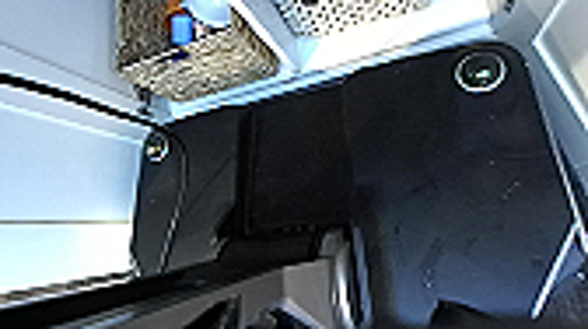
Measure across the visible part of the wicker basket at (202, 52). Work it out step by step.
Physical size: about 36.4 cm
Opposite edges: (117, 46), (274, 58)
Size in the image = sqrt((274 - 117)^2 + (58 - 46)^2) = 157 px
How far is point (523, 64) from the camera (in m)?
0.375
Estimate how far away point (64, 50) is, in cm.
61.3
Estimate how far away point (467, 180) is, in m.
0.370
